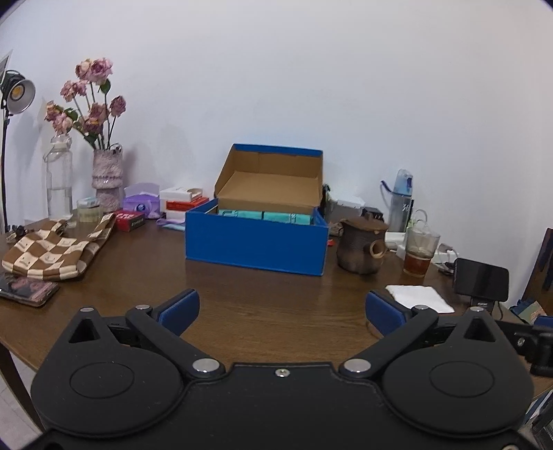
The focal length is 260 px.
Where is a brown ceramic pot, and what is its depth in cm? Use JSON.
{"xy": [361, 247], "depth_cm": 51.3}
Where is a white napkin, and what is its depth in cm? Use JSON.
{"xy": [418, 297], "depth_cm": 43.6}
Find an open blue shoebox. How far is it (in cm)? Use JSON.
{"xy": [256, 239], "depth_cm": 49.2}
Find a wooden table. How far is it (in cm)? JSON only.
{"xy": [277, 304], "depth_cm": 39.2}
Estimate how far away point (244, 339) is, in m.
0.30
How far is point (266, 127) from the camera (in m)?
0.81
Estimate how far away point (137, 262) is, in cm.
46.3
